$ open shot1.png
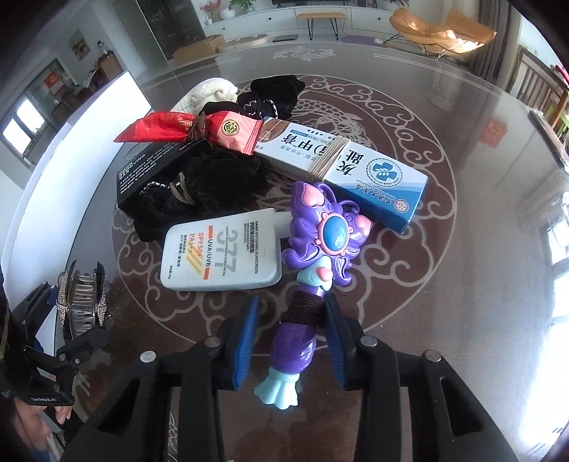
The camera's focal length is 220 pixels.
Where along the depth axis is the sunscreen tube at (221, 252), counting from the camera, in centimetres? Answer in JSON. {"result_cm": 13.5}
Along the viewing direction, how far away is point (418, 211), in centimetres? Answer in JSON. {"result_cm": 14.0}
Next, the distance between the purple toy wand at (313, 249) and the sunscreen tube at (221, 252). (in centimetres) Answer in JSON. {"result_cm": 6.1}
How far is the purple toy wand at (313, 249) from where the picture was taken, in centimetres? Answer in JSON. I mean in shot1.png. {"result_cm": 11.1}
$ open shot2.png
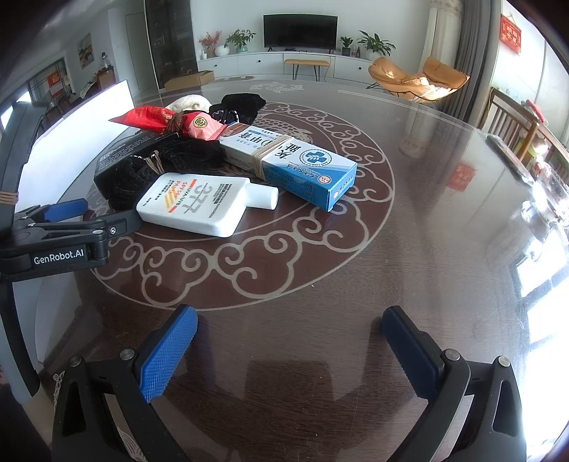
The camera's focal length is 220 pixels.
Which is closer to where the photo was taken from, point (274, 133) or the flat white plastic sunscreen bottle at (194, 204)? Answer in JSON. {"result": "flat white plastic sunscreen bottle at (194, 204)"}
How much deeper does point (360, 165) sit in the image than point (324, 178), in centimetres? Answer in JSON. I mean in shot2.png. {"result_cm": 5.4}
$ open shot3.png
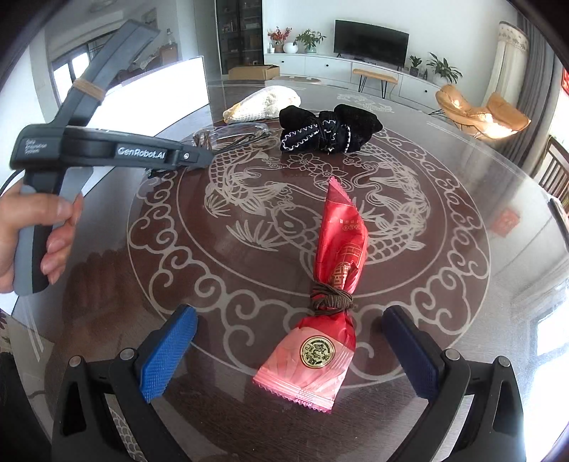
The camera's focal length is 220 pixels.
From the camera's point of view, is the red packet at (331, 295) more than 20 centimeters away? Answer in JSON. {"result": false}
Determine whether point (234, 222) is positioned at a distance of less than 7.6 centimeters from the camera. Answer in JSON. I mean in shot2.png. {"result": false}
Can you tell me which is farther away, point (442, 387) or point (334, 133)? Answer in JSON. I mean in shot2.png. {"result": "point (334, 133)"}
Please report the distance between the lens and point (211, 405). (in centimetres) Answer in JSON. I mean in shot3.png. {"result_cm": 8.4}
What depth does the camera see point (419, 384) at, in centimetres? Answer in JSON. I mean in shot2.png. {"result_cm": 6.1}
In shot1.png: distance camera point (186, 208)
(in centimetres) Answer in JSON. {"result_cm": 15.0}
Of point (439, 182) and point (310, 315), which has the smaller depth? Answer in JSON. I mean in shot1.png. {"result": "point (310, 315)"}
